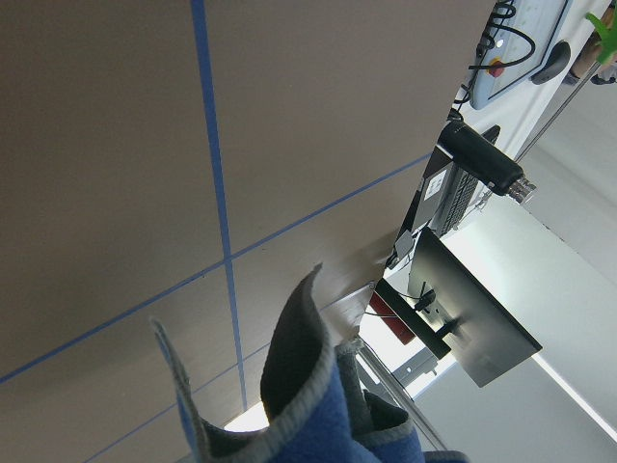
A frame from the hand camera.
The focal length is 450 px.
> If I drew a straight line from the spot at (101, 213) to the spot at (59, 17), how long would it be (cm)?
About 18.0 centimeters
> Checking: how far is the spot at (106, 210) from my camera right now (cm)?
About 40.8 centimeters
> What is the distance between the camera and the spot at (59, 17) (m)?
About 0.274 meters
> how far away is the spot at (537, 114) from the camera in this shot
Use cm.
About 129.1 centimeters
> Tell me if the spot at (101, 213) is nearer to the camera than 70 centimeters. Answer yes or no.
Yes
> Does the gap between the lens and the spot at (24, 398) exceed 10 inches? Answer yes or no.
Yes
